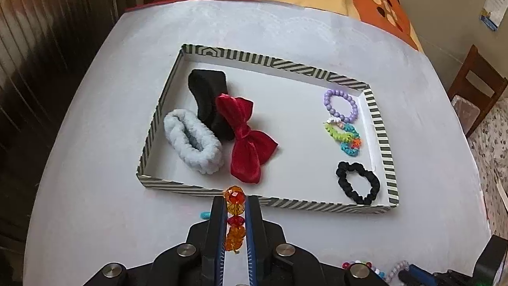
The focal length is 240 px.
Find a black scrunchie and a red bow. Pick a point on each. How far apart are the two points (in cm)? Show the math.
Black scrunchie: at (346, 167), depth ≈ 30.5 cm
Red bow: at (255, 146), depth ≈ 29.4 cm
Gap in the image plane ≈ 13.1 cm
Depth gap = 30.5 − 29.4 = 1.1 cm
Total distance = √(gap in the image plane² + depth gap²) = √(13.1² + 1.1²) = 13.1 cm
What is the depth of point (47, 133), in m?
0.37
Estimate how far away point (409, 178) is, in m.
0.33
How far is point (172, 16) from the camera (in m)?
0.40
